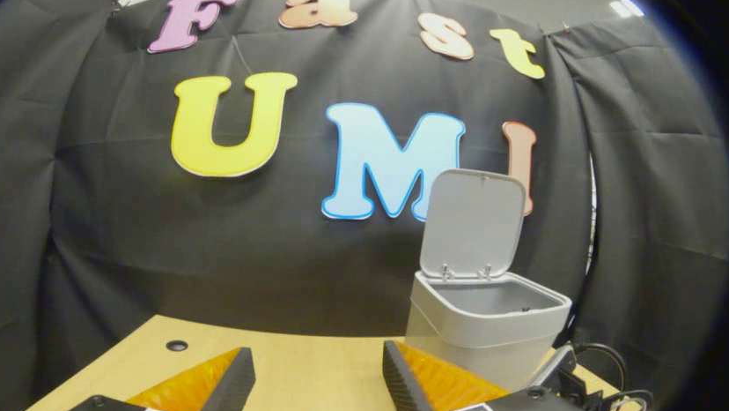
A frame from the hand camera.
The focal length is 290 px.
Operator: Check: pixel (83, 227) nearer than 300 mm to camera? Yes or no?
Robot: no
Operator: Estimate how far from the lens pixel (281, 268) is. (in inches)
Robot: 27.4 in
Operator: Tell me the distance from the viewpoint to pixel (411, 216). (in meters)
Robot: 0.757 m
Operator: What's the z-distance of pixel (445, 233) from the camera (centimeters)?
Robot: 50.3 cm
